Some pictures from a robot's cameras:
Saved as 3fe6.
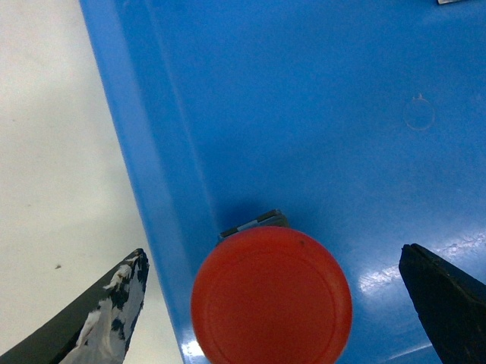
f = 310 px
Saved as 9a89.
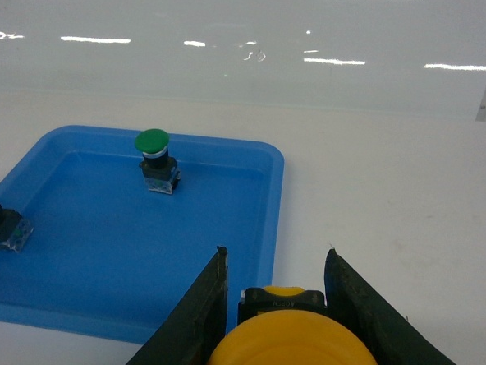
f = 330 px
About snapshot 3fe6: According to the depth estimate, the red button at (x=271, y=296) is 0.077 m from the camera.
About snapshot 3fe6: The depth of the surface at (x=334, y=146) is 0.155 m.
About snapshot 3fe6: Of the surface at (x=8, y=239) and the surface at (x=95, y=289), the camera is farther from the surface at (x=8, y=239).
